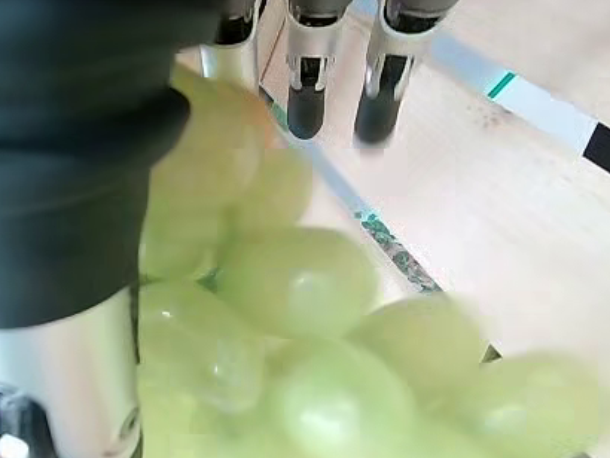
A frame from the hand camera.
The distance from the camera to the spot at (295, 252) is 5 in.
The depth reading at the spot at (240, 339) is 4 in.
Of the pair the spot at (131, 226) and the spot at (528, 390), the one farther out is the spot at (528, 390).
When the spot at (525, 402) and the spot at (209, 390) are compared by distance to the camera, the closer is the spot at (209, 390).
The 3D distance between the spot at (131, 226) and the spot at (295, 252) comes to 2 in.
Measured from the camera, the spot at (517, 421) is 5 in away.
